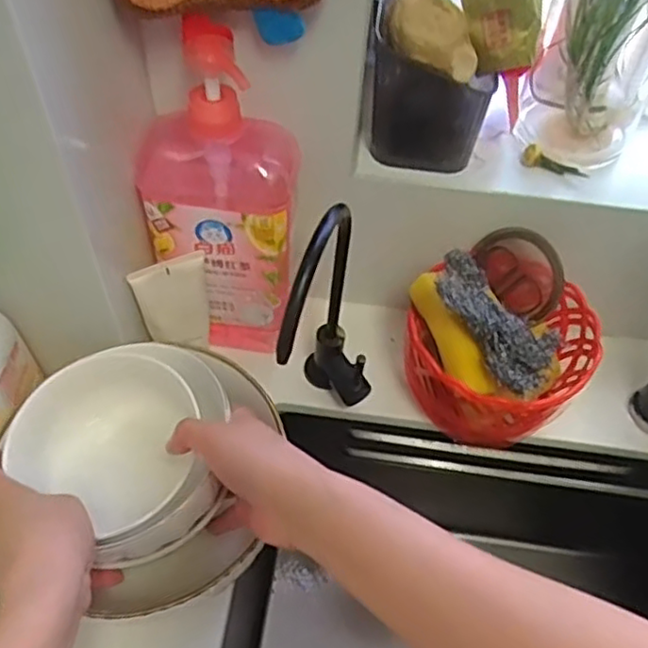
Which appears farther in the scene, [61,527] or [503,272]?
[503,272]

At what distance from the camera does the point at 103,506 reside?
0.449 metres

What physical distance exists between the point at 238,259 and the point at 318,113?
126 millimetres

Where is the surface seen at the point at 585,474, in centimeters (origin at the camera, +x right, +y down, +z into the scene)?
(24.3, 14.0, 62.2)

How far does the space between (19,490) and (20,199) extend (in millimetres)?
296

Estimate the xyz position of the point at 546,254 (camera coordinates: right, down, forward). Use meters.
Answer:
(0.178, -0.056, 0.535)

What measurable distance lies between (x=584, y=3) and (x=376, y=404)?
0.350 metres

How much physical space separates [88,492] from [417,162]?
0.349 m

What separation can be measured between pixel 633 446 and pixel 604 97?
31.6 centimetres

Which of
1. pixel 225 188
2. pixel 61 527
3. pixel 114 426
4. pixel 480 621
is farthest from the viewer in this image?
pixel 225 188

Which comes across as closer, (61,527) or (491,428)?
(61,527)

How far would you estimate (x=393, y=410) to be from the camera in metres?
0.597

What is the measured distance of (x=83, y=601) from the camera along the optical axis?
34.0cm

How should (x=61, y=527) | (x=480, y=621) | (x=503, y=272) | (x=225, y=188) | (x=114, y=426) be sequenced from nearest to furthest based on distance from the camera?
1. (x=480, y=621)
2. (x=61, y=527)
3. (x=114, y=426)
4. (x=225, y=188)
5. (x=503, y=272)

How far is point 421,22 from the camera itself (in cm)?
45.6

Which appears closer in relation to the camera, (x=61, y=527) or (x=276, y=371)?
(x=61, y=527)

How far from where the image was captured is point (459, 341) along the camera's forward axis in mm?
517

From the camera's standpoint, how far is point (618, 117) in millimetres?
570

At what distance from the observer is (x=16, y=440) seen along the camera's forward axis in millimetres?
425

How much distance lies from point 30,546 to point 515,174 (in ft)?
1.451

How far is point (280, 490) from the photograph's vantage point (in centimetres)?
35.4

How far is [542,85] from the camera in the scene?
60.2 centimetres

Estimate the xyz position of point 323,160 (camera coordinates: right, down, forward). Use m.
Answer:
(-0.001, -0.129, 0.533)
